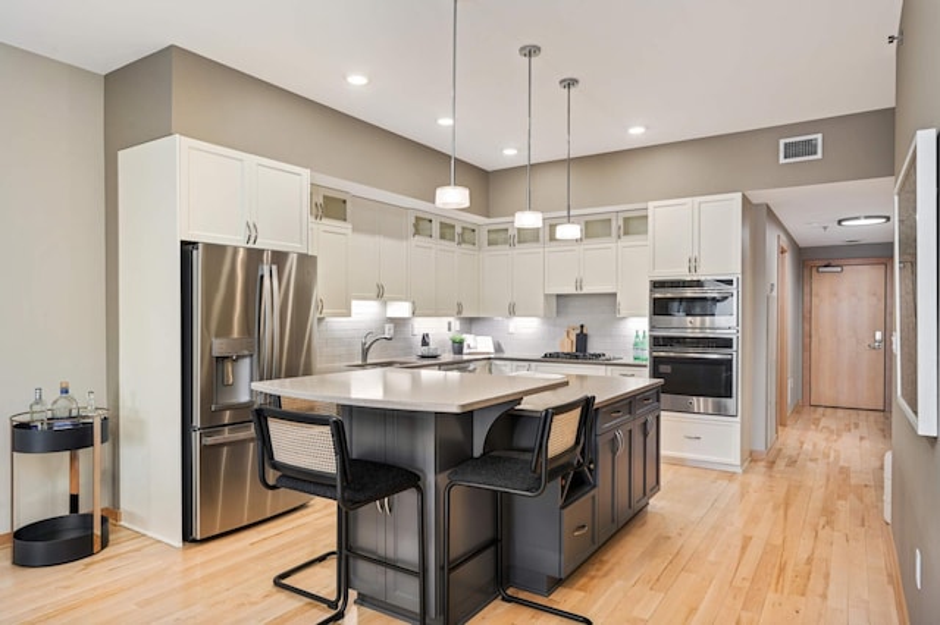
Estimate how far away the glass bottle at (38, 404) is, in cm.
343.6
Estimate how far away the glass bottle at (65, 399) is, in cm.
348.7
